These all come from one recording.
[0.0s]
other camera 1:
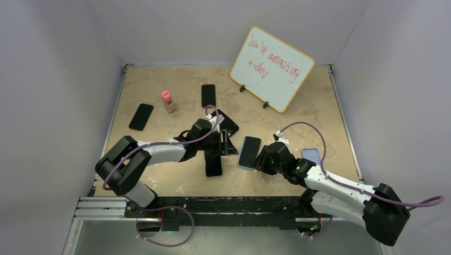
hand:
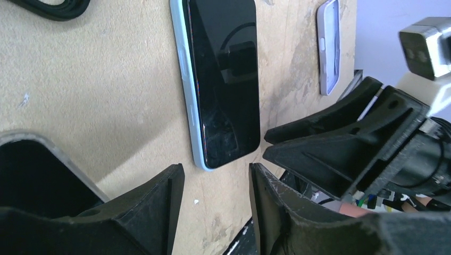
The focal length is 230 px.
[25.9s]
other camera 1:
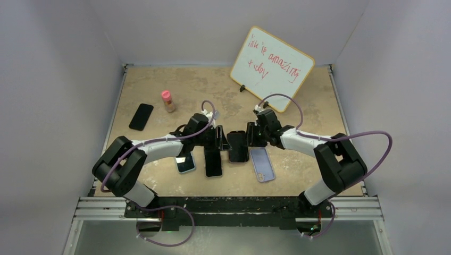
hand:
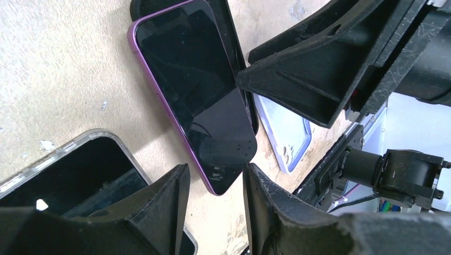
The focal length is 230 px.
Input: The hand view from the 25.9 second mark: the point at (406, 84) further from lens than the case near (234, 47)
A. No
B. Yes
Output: A
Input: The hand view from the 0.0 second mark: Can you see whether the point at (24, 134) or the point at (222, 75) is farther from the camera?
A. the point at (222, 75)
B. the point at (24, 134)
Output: A
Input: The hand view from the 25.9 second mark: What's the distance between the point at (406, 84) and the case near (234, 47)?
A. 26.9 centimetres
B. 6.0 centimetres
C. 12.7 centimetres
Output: C
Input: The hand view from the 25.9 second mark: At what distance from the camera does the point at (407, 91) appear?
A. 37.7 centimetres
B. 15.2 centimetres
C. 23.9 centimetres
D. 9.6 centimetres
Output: B
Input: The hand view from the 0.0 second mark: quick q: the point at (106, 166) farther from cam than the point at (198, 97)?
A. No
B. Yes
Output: A
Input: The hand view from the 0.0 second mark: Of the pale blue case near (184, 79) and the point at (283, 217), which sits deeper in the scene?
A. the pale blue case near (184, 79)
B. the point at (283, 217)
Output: A
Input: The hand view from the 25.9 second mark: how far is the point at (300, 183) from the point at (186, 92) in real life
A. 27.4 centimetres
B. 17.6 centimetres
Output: A
